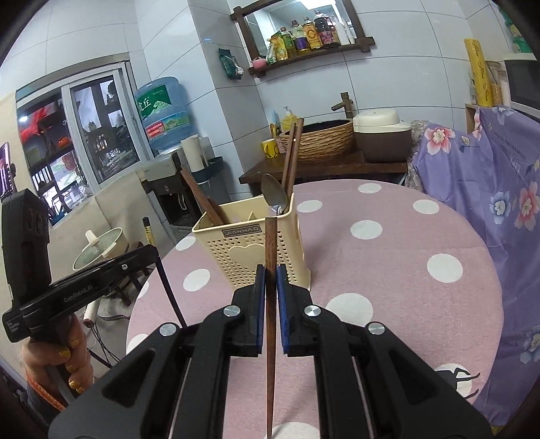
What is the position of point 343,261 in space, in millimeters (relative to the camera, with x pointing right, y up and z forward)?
(132, -79, 356)

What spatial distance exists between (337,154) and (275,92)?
2.132ft

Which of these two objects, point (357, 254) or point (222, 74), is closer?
point (357, 254)

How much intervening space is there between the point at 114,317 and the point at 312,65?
156.1 centimetres

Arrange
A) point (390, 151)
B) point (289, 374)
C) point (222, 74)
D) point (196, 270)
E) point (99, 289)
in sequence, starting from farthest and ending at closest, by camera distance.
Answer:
point (222, 74)
point (390, 151)
point (196, 270)
point (289, 374)
point (99, 289)

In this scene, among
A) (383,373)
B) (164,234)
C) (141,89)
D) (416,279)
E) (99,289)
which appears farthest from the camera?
(164,234)

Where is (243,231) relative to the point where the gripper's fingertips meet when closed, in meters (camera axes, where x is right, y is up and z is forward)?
(-0.035, 0.020, 0.132)

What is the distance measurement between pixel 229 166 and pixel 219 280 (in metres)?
0.834

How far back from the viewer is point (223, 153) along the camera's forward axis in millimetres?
1085

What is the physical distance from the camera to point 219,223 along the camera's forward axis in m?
0.321

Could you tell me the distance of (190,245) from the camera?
0.573m

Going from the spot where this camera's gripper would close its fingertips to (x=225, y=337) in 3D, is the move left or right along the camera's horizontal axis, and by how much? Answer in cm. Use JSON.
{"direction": "left", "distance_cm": 1.7}

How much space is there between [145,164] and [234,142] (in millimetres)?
537

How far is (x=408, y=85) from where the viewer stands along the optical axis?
0.769m

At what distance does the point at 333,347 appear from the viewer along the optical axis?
0.177ft

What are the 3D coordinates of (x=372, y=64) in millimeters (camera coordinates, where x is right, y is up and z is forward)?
(560, 838, 800)

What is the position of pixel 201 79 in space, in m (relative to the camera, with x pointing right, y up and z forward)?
(-0.358, 0.723, 0.868)

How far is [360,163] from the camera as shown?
745 millimetres

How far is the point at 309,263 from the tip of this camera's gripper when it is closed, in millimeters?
263

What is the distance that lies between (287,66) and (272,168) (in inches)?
26.52

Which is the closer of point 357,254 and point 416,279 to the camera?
point 416,279

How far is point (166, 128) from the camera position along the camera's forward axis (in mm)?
880

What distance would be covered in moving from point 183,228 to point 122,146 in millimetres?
663

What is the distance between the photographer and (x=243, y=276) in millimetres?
316

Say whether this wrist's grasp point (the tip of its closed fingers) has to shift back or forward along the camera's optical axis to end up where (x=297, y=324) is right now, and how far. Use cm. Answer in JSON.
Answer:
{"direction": "back", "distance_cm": 5.9}

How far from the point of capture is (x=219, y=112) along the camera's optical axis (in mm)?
949

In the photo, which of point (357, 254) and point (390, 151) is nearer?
point (357, 254)
